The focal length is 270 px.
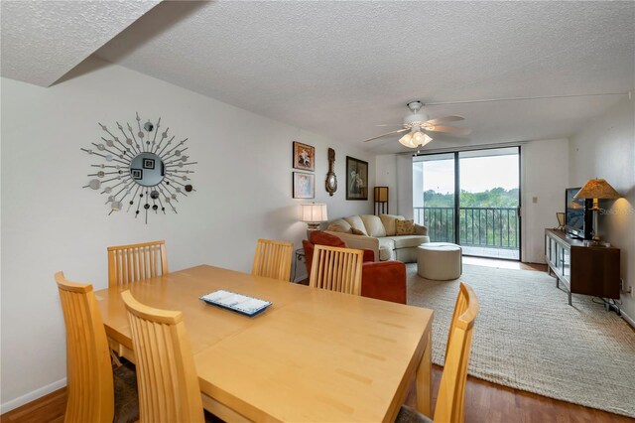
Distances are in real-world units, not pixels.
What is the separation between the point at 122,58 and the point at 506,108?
390cm

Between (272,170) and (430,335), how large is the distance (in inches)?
114

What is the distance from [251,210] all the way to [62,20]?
7.82 feet

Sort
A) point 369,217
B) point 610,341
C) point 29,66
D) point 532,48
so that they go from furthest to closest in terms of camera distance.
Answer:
point 369,217
point 610,341
point 532,48
point 29,66

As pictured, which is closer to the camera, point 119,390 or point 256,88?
point 119,390

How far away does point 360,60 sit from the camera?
2.08 metres

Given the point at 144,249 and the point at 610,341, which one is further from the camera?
the point at 610,341

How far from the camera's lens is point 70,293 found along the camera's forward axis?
1034 mm

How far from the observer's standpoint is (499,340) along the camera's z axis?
244cm

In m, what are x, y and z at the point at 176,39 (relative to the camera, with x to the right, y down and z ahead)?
(-0.94, -1.14, 1.82)

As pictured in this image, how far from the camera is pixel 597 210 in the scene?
3070mm

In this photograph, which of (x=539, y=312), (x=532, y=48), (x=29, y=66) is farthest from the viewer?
(x=539, y=312)

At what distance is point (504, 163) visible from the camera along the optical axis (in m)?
5.58

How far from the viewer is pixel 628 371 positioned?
1.98 metres

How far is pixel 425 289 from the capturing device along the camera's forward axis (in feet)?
12.2

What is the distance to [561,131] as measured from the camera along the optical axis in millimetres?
4449

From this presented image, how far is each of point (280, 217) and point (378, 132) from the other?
6.86 feet

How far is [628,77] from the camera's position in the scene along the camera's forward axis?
2398 millimetres

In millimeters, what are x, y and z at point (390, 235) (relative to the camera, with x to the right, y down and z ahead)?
(1480, 493, 5555)

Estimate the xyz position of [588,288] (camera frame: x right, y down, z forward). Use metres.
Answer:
(2.87, 0.81, 2.89)

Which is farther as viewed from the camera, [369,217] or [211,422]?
[369,217]

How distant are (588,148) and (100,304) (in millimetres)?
5887

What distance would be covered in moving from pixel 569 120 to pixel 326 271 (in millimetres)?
4298
